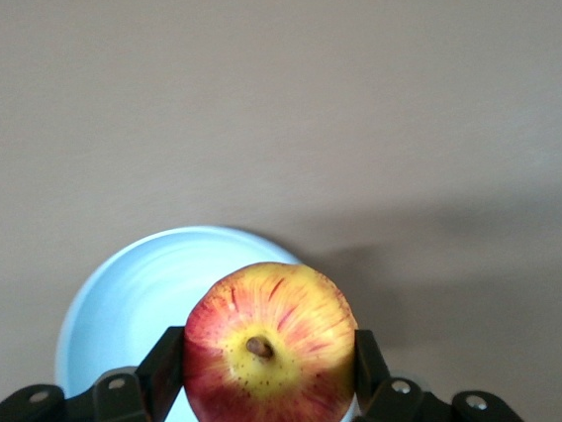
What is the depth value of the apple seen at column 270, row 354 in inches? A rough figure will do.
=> Seen from the camera, the apple seen at column 270, row 354 lies at a depth of 5 inches.
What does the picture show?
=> A black gripper holds a red and yellow apple above a light blue plate on a plain greyish surface.
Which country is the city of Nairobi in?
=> Kenya
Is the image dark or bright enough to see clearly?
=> Bright enough, with soft shadows
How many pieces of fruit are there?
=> There is one piece of fruit.
